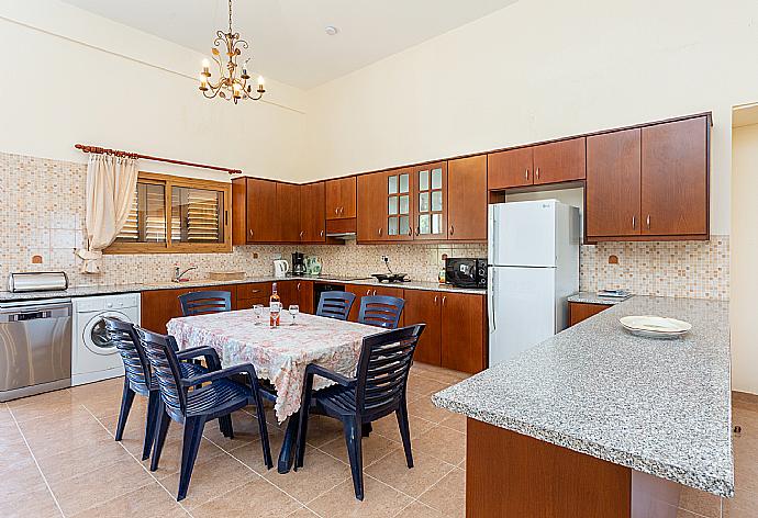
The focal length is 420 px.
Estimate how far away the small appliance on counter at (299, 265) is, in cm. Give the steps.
Endpoints: (298, 251), (298, 276)
Actual size ≈ 38.0 cm
Size in the image = 276 − 251 = 25 px
Distance from the camera = focal length × actual size ÷ size in the image = 420 × 38.0 ÷ 25 = 638.4 cm
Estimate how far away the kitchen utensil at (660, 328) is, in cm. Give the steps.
Endpoints: (619, 323), (691, 329)
Actual size ≈ 34.9 cm
Size in the image = √((691 − 619)² + (329 − 323)²) = 72 px
Distance from the camera = focal length × actual size ÷ size in the image = 420 × 34.9 ÷ 72 = 203.6 cm
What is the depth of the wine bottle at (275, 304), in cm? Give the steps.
Endpoints: (275, 282), (275, 327)
Actual size ≈ 32.0 cm
Size in the image = 327 − 282 = 45 px
Distance from the camera = focal length × actual size ÷ size in the image = 420 × 32.0 ÷ 45 = 298.7 cm
